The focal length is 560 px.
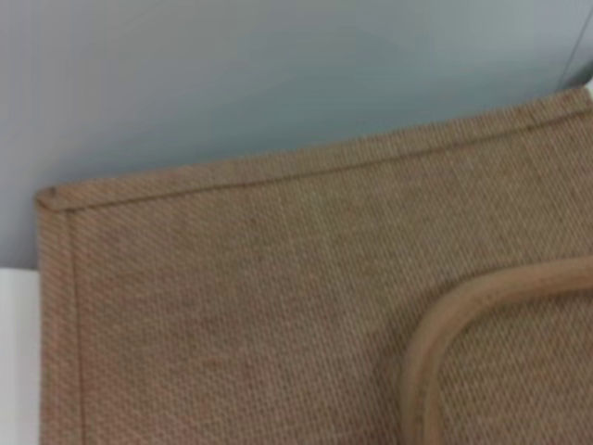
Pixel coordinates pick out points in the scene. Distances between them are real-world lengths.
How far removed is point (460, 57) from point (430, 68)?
0.058ft

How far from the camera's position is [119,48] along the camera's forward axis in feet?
0.79

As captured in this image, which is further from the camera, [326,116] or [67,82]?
[326,116]

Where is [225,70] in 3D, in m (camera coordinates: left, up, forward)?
(0.030, 0.073, 0.266)

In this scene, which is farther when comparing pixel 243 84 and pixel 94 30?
pixel 243 84

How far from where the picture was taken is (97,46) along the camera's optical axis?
0.773 ft

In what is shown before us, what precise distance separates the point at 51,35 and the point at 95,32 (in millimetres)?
17

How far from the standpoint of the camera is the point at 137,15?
0.23m

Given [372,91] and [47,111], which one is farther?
[372,91]

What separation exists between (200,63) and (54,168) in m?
0.09

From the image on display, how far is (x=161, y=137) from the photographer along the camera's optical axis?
281 mm

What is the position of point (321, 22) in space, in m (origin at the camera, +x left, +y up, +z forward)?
(-0.015, 0.093, 0.261)

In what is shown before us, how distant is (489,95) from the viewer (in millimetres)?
335

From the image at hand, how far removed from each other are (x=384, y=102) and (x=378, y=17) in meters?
0.06

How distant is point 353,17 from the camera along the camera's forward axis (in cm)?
26.3

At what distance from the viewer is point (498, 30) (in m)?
0.30

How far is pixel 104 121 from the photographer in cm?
26.2

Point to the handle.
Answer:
(435, 335)
